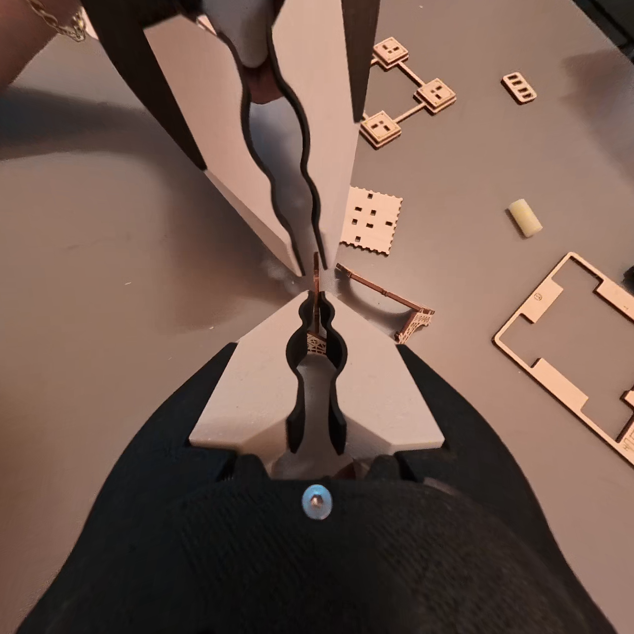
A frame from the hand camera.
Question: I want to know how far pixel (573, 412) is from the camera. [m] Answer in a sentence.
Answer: The estimated depth of pixel (573, 412) from the camera is 0.158m.

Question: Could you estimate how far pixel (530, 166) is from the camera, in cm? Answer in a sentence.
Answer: From where the picture was taken, pixel (530, 166) is about 20.3cm away.

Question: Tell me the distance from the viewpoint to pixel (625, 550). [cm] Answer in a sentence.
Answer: Pixel (625, 550) has a depth from the camera of 14.1cm.

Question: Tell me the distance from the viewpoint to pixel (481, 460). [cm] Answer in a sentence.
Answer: Pixel (481, 460) is at a depth of 6.0cm.

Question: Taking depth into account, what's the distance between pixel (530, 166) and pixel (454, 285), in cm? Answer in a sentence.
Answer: From pixel (530, 166) to pixel (454, 285) it is 12.0cm.

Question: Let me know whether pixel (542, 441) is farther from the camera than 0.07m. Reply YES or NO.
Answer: YES

